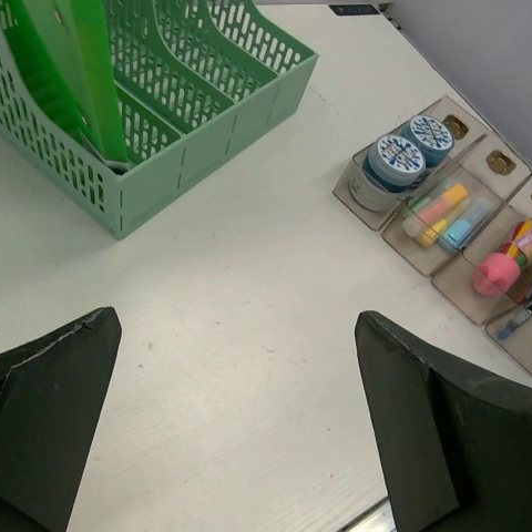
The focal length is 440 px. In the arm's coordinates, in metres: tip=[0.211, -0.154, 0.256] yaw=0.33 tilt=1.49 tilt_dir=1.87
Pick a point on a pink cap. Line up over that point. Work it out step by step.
Pink cap: pixel (497, 274)
Spot straight below the gripper: (163, 456)
Error right in the image: about 0.342 m
Error up in the image: about 0.198 m
Image right, in the arm's axes = (cos(yaw), sin(yaw)) = (cos(0.33), sin(0.33)) = (0.946, 0.324)
Image up, in the arm's axes = (-sin(yaw), cos(yaw)) = (-0.324, 0.946)
Move = error right * image right + error up * image up = 0.342 * (0.946, 0.324) + 0.198 * (-0.324, 0.946) = (0.259, 0.298) m
Goal = tip + move = (0.211, -0.154) + (0.259, 0.298) = (0.470, 0.144) m
Distance to move = sqrt(0.259^2 + 0.298^2) = 0.395 m
Lined up to begin with (within 0.02 m)? 0.395 >= 0.02, so no
